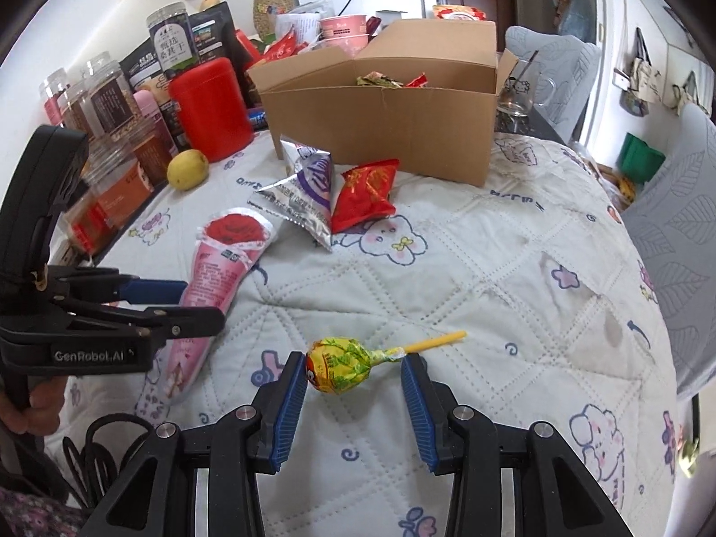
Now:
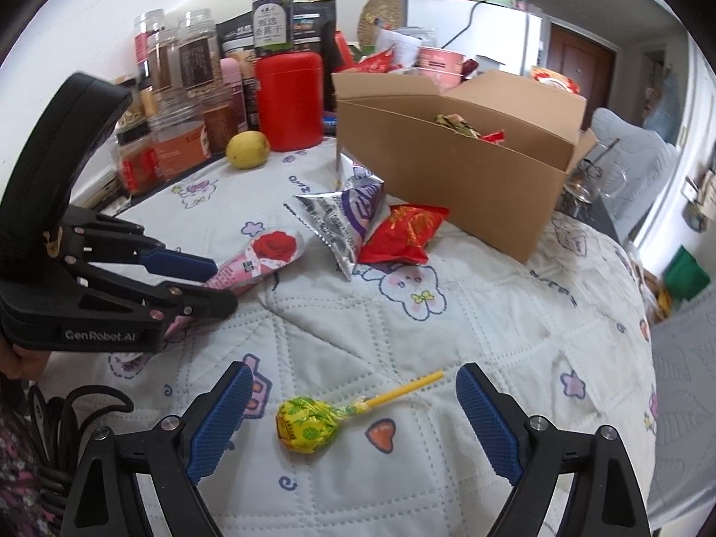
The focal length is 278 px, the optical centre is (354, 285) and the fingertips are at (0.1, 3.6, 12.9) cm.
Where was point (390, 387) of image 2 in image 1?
[407, 329]
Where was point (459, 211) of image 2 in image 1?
[407, 158]
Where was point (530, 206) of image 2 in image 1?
[471, 134]
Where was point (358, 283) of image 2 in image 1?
[340, 251]
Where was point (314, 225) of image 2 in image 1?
[282, 212]
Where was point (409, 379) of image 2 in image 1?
[420, 318]
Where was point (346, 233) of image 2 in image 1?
[313, 209]
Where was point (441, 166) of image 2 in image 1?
[377, 123]
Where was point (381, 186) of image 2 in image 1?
[329, 157]
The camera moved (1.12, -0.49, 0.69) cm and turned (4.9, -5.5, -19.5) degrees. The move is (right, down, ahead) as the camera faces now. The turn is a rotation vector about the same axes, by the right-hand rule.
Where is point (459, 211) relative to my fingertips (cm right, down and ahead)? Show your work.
Match in image 1: (407, 158)
Lens distortion: small
Without the rotation = (407, 158) rotated by (-4.9, 5.5, 19.5) degrees = (468, 211)
Disparity in x = 468 - 459 = 9 px, too small to triangulate
Depth by eye ≈ 22.2 cm
Right of the camera ≈ 9.0 cm
Down from the camera ≈ -6.4 cm
From the fingertips = (right, down, depth) - fingertips = (9.0, -6.4, 22.2) - (0.1, 3.6, 12.9) = (8.9, -10.0, 9.3) cm
Between the fingers? no
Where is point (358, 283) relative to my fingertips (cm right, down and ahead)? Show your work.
Match in image 1: (340, 251)
Lens distortion: small
Without the rotation = (340, 251) rotated by (-4.9, 5.5, 19.5) degrees = (374, 276)
Disparity in x = 374 - 358 = 16 px
Pixels from centre = 374 - 354 = 20 px
Depth = (focal length * move right - pixels from centre * move ahead) / disparity = (278 * 1.12 - 20 * 0.69) / 16 = (311.36 - 13.8) / 16 = 297.56 / 16 = 18.6 cm
Right of the camera = (x - centre x) * depth / focal length = (358 - 354) * 18.6 / 278 = 0.3 cm
Down from the camera = (y - centre y) * depth / focal length = (283 - 285) * 18.6 / 278 = -0.1 cm
From the fingertips = (right, down, depth) - fingertips = (0.3, -0.1, 18.6) - (0.1, 3.6, 12.9) = (0.2, -3.7, 5.7) cm
Between the fingers? no
